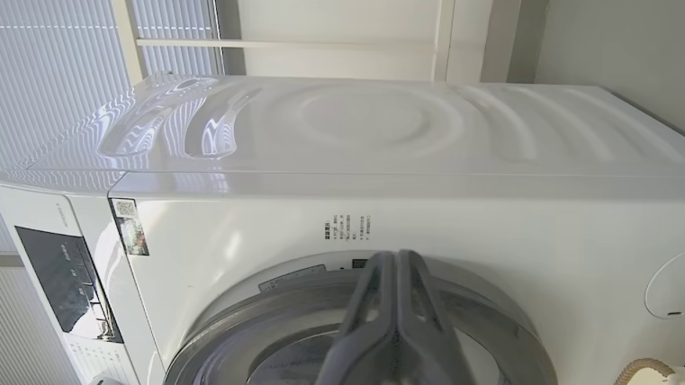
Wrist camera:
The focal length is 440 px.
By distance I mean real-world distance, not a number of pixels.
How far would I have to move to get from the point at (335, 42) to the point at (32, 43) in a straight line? They're about 86.1 cm apart.
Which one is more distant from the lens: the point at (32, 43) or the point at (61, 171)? The point at (32, 43), it's more distant.
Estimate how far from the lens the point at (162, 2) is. That's 117.0 cm.
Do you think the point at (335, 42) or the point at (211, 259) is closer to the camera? The point at (211, 259) is closer to the camera.
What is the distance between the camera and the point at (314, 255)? It's roughly 41.0 cm from the lens.
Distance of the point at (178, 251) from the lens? It's roughly 41.5 cm from the lens.
